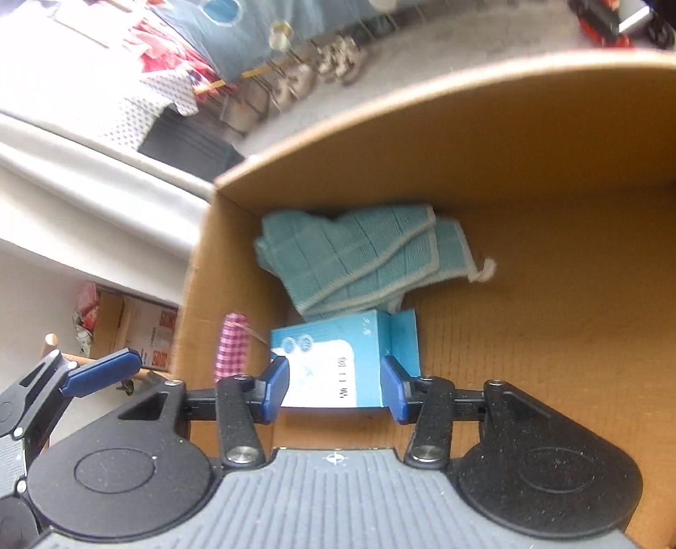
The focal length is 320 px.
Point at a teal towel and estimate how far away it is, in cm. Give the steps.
Location: (355, 262)
Endpoints: (372, 207), (377, 308)
Apparent span = sqrt((377 - 372)^2 + (308 - 207)^2) = 101 px
Physical span: about 7.8 cm
Depth = focal length * physical span / apparent span = 320 * 7.8 / 101 = 24.7 cm
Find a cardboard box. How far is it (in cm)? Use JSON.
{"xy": [554, 176], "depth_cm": 16.1}
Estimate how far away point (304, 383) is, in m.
0.249
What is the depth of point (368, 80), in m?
1.123
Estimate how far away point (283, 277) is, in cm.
26.3
